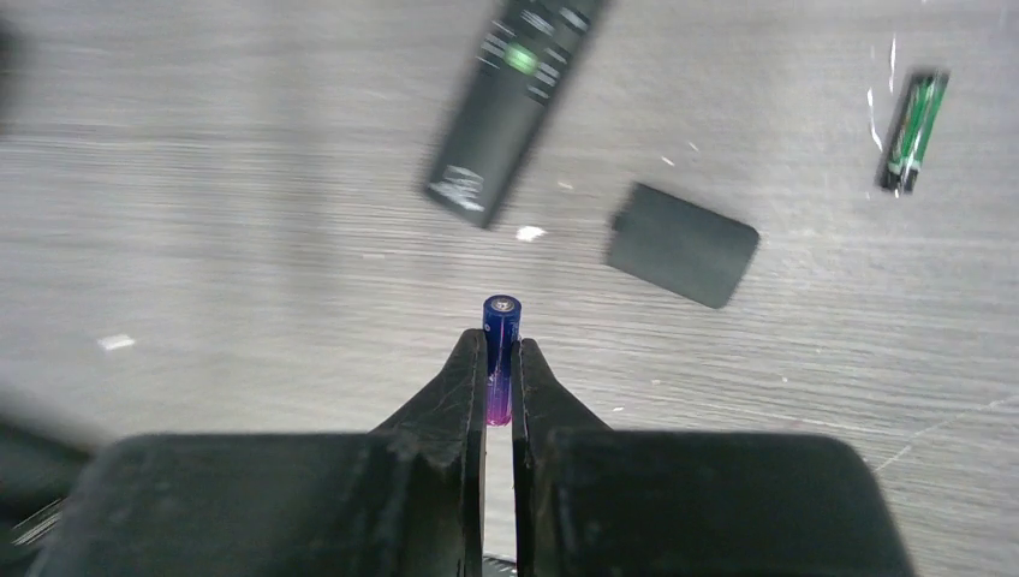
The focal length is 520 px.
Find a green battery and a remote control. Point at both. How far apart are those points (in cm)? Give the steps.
Green battery: at (928, 83), depth ≈ 18.9 cm
Remote control: at (540, 30), depth ≈ 20.4 cm
Offset across the image ≈ 14.4 cm
Depth offset = 20.4 - 18.9 = 1.5 cm
Straight-line distance = √(offset across the image² + depth offset²) = √(14.4² + 1.5²) = 14.5 cm
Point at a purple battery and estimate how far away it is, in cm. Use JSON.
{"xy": [500, 319], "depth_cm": 13.4}
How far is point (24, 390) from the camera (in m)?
0.361
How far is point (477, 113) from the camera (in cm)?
21.9
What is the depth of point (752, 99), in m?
0.205
